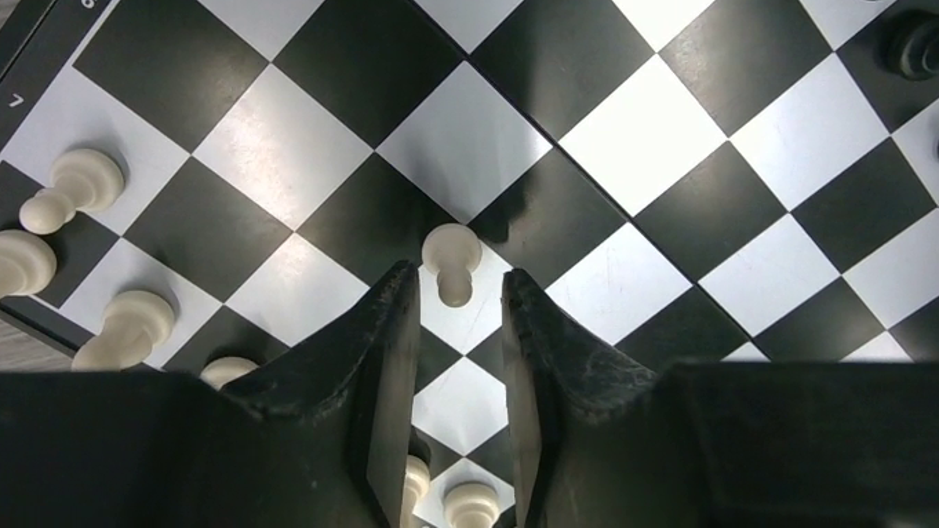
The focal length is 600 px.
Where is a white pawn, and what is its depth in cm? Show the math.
Location: (87, 179)
Edge pixels: (21, 209), (117, 167)
Size in pixels = √((117 - 21)² + (209 - 167)²) = 105 px
True size ≈ 2.3 cm
Depth = focal length × true size / size in pixels = 600 × 2.3 / 105 = 13.1 cm
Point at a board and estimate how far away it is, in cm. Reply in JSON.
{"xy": [367, 55], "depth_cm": 13.7}
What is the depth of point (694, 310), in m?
0.179
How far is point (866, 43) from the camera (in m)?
0.144
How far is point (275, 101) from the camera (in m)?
0.141
